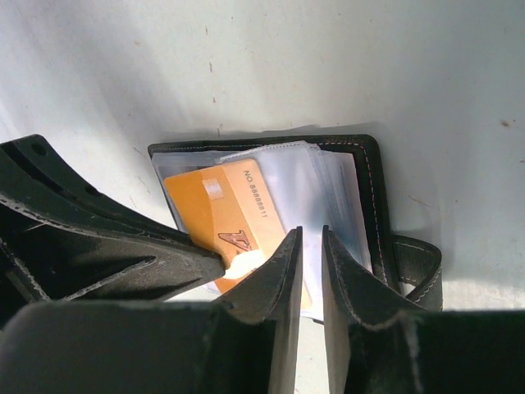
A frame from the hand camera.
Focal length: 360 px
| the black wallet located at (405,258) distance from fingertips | 4 centimeters |
